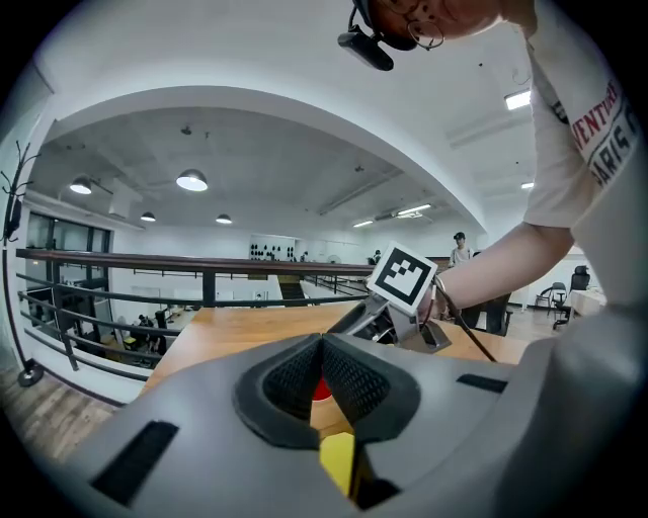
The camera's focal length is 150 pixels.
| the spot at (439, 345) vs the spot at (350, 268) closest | The spot at (439, 345) |
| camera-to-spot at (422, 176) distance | 1.55 m |
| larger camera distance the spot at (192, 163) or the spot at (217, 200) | The spot at (217, 200) |
